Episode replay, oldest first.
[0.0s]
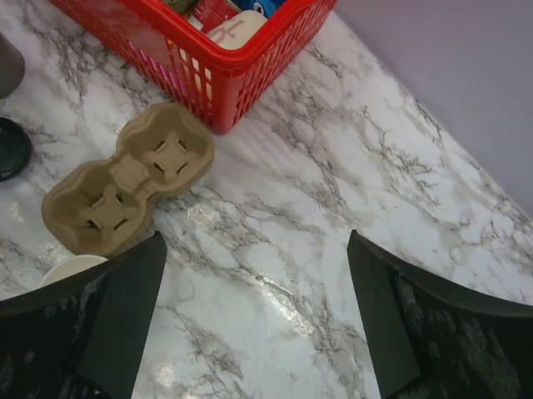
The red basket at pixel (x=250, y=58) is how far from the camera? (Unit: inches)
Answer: 10.0 in
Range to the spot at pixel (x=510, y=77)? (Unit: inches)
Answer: 16.5 in
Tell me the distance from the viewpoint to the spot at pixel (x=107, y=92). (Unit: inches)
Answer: 18.9 in
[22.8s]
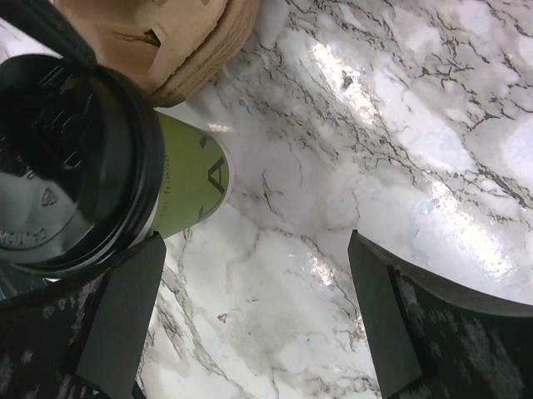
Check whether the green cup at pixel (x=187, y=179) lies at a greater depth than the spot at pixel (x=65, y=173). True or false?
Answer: True
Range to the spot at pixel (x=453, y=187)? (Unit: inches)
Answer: 7.3 in
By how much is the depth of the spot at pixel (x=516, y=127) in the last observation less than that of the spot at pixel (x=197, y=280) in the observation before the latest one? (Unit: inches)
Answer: 10.7 in
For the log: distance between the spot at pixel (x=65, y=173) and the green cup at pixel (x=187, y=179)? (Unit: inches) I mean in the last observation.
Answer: 2.1 in
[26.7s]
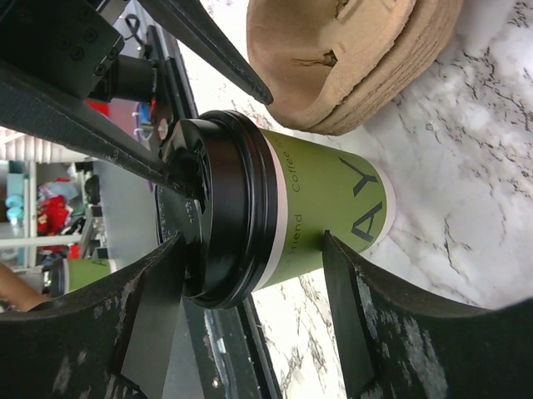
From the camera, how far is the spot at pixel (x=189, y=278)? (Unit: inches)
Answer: 5.4 in
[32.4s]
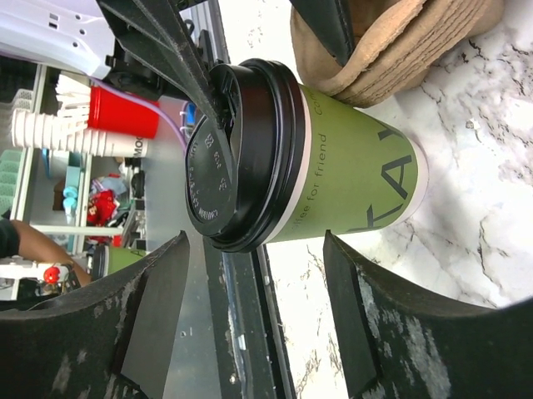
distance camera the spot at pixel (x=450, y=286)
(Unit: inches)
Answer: 6.8 in
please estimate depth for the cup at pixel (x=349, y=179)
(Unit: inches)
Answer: 5.7 in
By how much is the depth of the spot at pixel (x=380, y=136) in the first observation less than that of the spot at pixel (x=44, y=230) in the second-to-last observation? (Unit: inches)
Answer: 54.5 in
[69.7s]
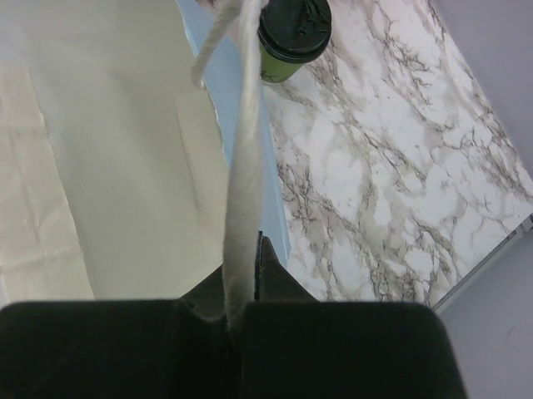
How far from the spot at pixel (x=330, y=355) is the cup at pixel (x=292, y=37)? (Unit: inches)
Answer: 14.7 in
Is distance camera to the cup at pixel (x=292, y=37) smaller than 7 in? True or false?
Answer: False
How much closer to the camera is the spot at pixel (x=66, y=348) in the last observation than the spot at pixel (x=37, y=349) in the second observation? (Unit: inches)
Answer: 1.5 in
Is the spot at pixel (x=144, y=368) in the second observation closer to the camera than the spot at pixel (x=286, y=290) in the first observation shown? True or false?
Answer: True
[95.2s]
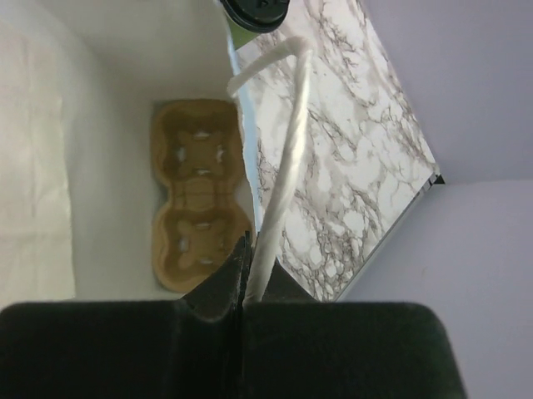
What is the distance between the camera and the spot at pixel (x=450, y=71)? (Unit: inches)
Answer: 22.8 in
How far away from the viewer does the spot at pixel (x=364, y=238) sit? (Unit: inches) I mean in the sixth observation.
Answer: 23.7 in
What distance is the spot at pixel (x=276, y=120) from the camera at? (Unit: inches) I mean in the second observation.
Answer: 8.5 in
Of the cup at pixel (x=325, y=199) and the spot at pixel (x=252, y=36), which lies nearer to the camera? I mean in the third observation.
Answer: The cup at pixel (x=325, y=199)
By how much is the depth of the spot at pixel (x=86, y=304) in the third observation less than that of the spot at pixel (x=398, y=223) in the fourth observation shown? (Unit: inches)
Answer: 5.0 in
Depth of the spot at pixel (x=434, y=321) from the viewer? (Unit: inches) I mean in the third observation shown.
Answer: 2.0 in
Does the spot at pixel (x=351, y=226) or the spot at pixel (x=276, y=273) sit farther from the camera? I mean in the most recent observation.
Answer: The spot at pixel (x=351, y=226)
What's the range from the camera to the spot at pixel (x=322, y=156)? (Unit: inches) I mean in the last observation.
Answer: 21.7 in
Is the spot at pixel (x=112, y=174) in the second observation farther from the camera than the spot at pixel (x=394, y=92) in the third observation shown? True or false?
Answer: False
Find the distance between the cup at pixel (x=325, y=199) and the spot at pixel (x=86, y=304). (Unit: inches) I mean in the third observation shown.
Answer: 3.9 in
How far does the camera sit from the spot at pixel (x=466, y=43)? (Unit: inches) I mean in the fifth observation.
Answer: 21.1 in
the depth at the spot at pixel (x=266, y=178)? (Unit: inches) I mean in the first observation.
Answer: 19.2 in
